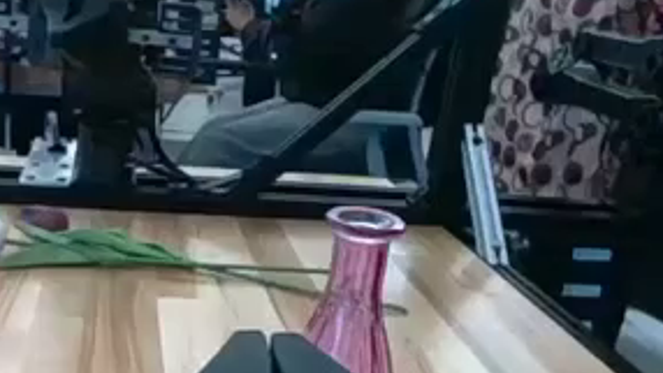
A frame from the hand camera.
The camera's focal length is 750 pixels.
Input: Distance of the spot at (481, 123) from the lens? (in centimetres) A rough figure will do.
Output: 80 centimetres
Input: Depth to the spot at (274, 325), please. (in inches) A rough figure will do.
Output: 21 inches
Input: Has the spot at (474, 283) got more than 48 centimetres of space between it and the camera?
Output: Yes
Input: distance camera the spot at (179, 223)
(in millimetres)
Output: 715 millimetres
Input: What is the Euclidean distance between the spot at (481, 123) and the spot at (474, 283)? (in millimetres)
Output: 191 millimetres
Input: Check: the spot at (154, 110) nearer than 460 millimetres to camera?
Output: No
